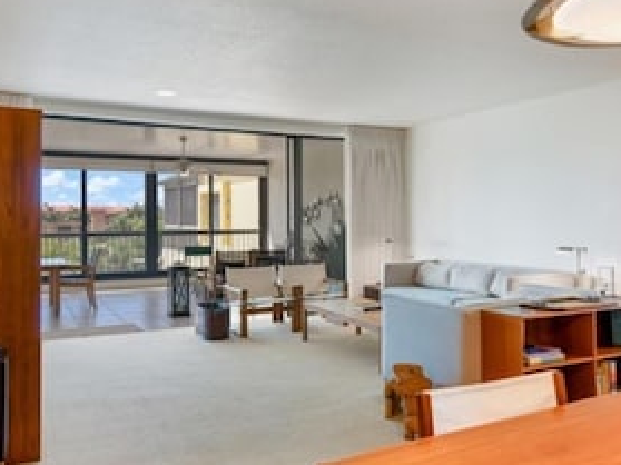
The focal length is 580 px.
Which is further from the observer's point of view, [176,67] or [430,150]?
[430,150]

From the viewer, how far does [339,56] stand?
4405mm

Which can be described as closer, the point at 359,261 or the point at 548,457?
the point at 548,457

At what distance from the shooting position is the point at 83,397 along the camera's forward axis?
4498 mm

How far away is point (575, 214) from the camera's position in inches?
215

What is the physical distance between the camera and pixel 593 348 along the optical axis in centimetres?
330

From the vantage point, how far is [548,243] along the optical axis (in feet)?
18.8

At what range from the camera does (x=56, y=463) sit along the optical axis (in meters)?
3.27

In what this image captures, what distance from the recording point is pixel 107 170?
35.0 feet

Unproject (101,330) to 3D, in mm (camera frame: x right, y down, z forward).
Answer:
(-2456, 1164, 7067)

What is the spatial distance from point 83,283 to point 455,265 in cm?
577

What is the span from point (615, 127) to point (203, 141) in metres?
6.42

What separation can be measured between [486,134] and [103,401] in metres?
4.81

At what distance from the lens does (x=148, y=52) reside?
4.29 m

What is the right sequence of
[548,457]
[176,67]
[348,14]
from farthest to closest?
1. [176,67]
2. [348,14]
3. [548,457]

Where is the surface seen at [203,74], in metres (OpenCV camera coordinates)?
(-0.88, -1.32, 4.93)

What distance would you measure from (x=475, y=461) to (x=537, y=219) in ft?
16.3

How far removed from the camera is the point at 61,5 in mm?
3431

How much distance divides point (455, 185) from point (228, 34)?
4062 mm

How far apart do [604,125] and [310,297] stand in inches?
149

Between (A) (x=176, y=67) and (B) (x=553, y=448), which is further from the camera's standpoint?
(A) (x=176, y=67)

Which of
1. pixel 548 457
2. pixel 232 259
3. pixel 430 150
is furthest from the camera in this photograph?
pixel 232 259

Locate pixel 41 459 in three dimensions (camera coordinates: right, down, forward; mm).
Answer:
(-1485, 1264, 3332)
